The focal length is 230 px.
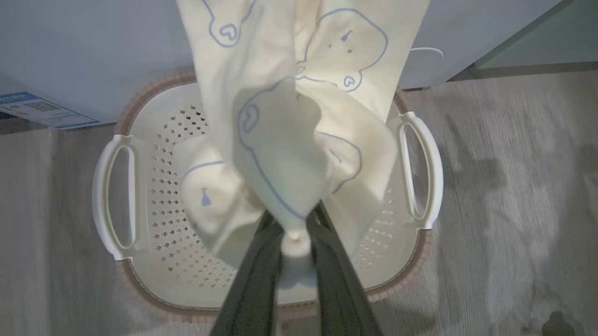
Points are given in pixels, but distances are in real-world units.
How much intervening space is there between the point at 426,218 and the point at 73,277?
51.2 centimetres

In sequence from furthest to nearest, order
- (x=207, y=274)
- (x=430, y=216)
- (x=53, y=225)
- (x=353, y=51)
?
(x=53, y=225), (x=207, y=274), (x=430, y=216), (x=353, y=51)

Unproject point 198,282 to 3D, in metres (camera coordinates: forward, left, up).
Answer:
(0.233, 0.102, -0.123)

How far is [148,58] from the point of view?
198 millimetres

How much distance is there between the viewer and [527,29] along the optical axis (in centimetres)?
21.7

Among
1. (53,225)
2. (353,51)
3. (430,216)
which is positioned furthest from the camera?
(53,225)

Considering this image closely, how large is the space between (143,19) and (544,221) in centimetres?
61.5

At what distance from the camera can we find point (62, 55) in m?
0.18

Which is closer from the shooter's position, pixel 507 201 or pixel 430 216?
pixel 430 216

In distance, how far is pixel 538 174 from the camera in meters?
0.38

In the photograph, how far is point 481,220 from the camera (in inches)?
14.29

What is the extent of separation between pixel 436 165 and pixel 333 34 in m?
0.14

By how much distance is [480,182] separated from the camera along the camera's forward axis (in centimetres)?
37.2

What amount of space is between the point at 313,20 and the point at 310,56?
2.2cm

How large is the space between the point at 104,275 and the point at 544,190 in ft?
2.47

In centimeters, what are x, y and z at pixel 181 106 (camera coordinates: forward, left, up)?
(25.5, 13.1, 6.4)

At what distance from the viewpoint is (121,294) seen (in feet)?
1.12

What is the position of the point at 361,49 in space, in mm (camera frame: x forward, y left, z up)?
(153, -44, 77)

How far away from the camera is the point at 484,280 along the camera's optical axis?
35.0 centimetres

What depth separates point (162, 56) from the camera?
19.9 centimetres

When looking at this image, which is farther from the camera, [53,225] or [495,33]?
[53,225]

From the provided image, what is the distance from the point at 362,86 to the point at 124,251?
25.3cm
